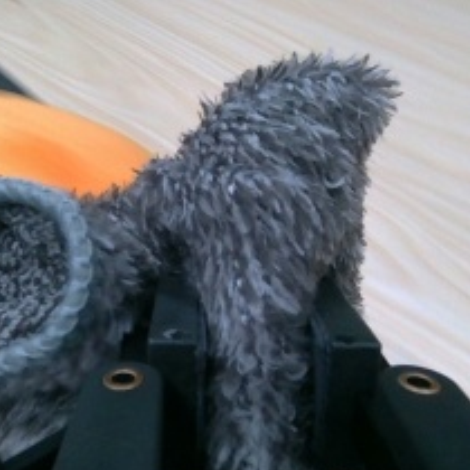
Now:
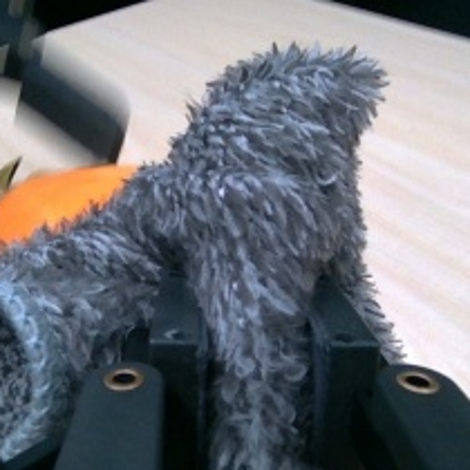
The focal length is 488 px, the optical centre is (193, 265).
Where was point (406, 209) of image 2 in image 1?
hidden
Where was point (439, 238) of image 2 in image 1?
hidden
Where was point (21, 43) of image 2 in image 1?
moved
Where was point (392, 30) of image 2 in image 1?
out of view
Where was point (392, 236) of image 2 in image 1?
hidden
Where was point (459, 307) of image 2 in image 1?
hidden
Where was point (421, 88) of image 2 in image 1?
out of view
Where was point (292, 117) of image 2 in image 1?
moved
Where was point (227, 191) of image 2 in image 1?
moved
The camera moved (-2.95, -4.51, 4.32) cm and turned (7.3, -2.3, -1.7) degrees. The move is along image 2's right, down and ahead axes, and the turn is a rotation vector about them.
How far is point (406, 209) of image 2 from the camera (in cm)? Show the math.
Same point in image 1: hidden, so can't triangulate
Depth by eye ~ 29.1 cm
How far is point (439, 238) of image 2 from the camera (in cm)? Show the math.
Same point in image 1: hidden, so can't triangulate
Depth by eye ~ 27.2 cm
